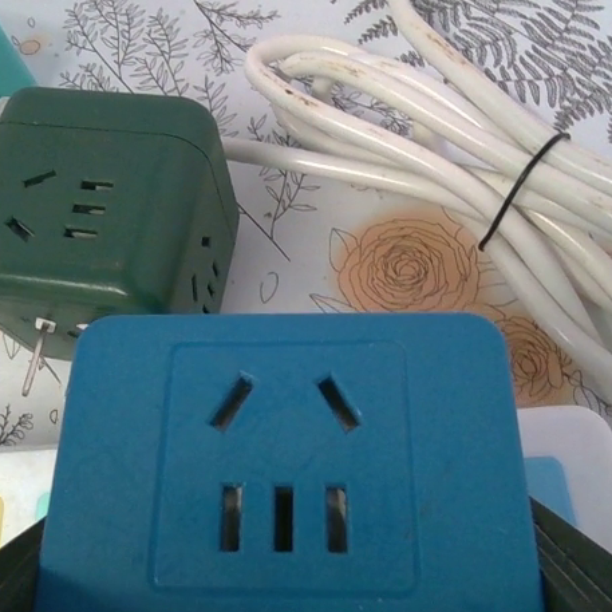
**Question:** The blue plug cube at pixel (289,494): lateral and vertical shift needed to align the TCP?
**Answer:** left by 0.1 centimetres, up by 2.2 centimetres

